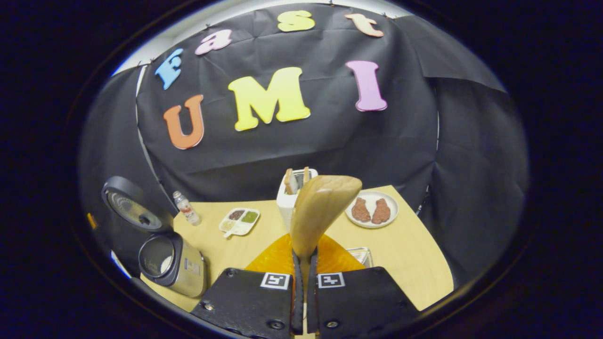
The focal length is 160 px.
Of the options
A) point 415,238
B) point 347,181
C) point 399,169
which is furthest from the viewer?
point 399,169

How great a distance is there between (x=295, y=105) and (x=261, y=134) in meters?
0.23

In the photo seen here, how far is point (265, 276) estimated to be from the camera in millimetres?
61

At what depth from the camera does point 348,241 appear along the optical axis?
1.321 feet

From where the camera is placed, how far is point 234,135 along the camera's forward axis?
678mm

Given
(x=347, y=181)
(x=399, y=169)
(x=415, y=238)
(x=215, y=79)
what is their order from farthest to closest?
(x=399, y=169) → (x=215, y=79) → (x=415, y=238) → (x=347, y=181)

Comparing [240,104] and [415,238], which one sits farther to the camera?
[240,104]

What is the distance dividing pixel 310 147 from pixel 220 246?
24.47 inches

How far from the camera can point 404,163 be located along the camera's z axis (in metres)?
0.74

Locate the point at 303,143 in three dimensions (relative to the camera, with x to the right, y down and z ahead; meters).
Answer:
(0.002, -0.152, 0.704)

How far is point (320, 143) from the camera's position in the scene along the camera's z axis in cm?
70.2

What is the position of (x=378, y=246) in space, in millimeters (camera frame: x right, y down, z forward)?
(220, 245, 355)

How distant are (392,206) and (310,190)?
0.53 metres

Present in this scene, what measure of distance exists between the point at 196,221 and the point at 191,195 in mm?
352

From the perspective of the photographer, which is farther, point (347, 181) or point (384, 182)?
point (384, 182)

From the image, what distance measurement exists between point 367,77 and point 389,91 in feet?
0.47

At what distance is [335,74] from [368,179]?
2.146ft

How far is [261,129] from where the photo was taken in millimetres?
679

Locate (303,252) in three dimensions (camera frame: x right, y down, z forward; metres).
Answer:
(0.000, 0.065, 0.095)

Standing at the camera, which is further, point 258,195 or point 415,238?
point 258,195

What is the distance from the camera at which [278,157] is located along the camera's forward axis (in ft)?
2.36

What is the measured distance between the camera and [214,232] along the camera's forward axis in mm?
504

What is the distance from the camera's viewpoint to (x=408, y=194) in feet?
2.68
